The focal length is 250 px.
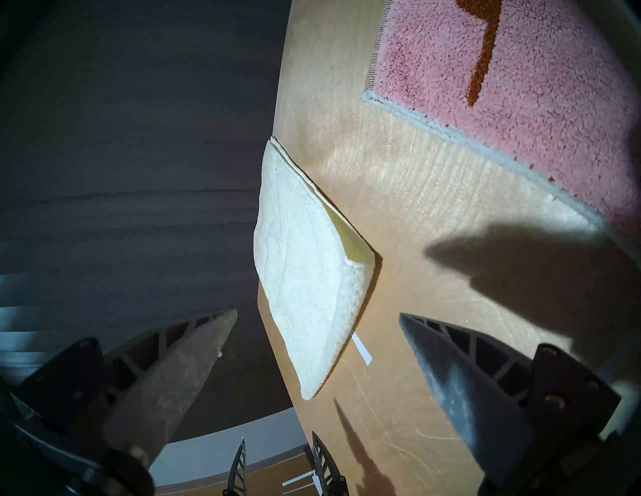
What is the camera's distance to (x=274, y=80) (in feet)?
2.717

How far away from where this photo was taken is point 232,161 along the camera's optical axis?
94.9 centimetres

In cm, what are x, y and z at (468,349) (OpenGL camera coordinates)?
(4.8, -3.2, -7.1)

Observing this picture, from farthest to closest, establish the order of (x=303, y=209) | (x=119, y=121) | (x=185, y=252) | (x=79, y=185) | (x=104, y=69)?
(x=185, y=252) → (x=79, y=185) → (x=119, y=121) → (x=104, y=69) → (x=303, y=209)

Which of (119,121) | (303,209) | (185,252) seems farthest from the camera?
(185,252)

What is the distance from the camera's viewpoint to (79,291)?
0.966 m

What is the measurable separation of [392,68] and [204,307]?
1.477 meters

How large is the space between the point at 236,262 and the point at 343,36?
117.2cm

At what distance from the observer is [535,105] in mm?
87

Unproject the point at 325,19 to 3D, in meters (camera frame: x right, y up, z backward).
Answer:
(0.010, 0.260, -0.239)

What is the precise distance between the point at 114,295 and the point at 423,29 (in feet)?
4.803

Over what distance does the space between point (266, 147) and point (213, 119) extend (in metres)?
0.552

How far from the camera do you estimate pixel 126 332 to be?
1.238m

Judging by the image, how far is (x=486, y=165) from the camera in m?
0.125

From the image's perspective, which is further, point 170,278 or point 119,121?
point 170,278

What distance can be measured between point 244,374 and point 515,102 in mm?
2346

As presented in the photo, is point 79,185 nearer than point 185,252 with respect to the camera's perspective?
Yes

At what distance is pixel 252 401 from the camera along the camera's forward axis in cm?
184.7

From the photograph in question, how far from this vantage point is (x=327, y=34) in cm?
24.1

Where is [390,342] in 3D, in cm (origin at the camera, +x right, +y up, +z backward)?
(6.6, -8.7, -21.4)

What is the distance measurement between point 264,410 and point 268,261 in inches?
73.77

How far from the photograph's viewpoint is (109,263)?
3.161 feet

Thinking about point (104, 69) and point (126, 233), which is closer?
point (104, 69)
